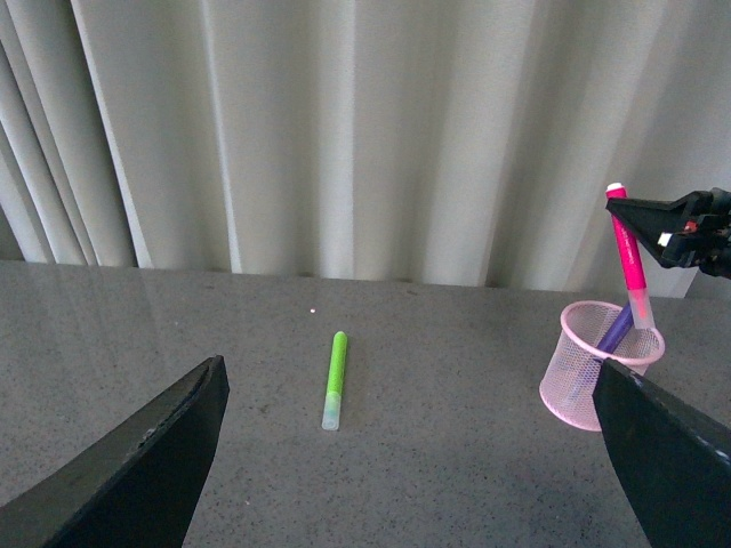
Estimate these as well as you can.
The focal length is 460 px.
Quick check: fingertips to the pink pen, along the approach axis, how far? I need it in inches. 9.6
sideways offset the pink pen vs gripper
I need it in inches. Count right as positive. +8.4
